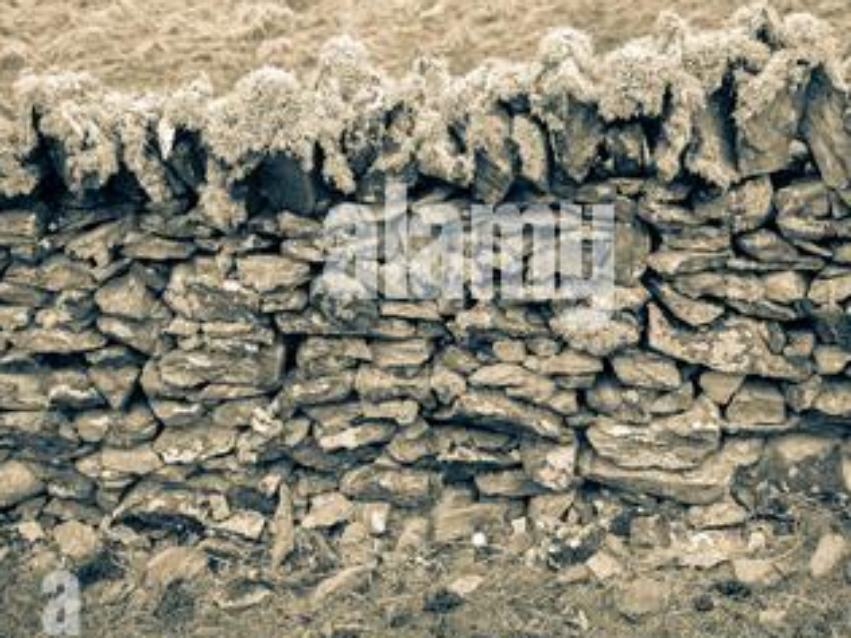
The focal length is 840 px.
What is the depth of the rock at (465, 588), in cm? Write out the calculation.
Edge pixels: (451, 596), (476, 574)
Physical span ≈ 23.8 cm
Span in pixels = √((476 - 451)² + (596 - 574)²) = 33 px
Distance = focal length × physical span / span in pixels = 840 × 23.8 / 33 = 605.8 cm
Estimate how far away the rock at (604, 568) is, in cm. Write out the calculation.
Edge pixels: (585, 566), (622, 566)
Physical span ≈ 26.8 cm
Span in pixels = 622 - 585 = 37 px
Distance = focal length × physical span / span in pixels = 840 × 26.8 / 37 = 608.4 cm
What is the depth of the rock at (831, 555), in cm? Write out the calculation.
Edge pixels: (841, 535), (811, 575)
Physical span ≈ 35.2 cm
Span in pixels = √((841 - 811)² + (575 - 535)²) = 50 px
Distance = focal length × physical span / span in pixels = 840 × 35.2 / 50 = 591.4 cm
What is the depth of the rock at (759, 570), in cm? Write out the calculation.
Edge pixels: (733, 573), (779, 573)
Physical span ≈ 32.5 cm
Span in pixels = 779 - 733 = 46 px
Distance = focal length × physical span / span in pixels = 840 × 32.5 / 46 = 593.5 cm
